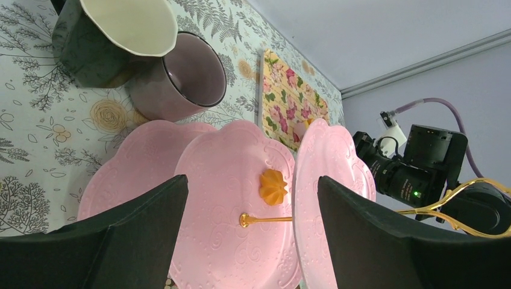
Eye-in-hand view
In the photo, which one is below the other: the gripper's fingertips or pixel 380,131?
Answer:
The gripper's fingertips
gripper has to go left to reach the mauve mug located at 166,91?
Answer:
Yes
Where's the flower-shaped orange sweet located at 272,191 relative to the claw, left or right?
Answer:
Right
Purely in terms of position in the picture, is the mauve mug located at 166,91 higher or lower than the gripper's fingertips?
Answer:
Higher
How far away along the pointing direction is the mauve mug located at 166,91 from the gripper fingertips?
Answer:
~5.4in
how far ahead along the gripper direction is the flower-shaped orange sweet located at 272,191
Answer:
~2.7in
